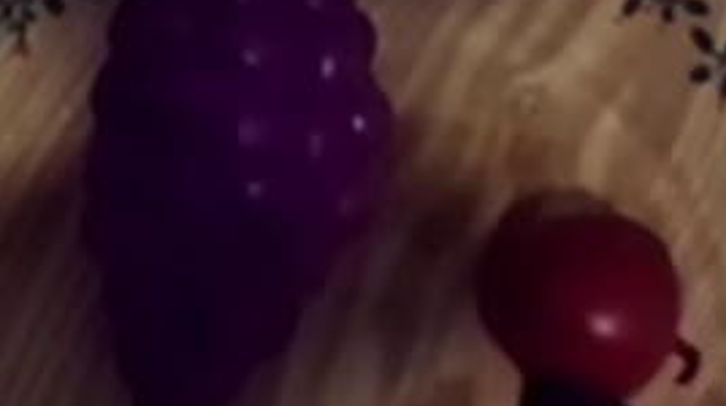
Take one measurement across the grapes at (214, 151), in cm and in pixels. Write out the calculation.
True size ≈ 6.8 cm
Edges: (93, 84), (361, 232)
Apparent size = √((361 − 93)² + (232 − 84)²) = 306 px
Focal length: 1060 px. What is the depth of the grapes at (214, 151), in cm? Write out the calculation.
Distance from the camera = focal length × true size / apparent size = 1060 × 6.8 / 306 = 23.6 cm
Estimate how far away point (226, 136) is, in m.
0.223
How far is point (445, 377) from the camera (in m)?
0.278
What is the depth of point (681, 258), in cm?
28.8
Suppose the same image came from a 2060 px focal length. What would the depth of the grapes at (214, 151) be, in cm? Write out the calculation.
Distance from the camera = focal length × true size / apparent size = 2060 × 6.8 / 306 = 45.8 cm
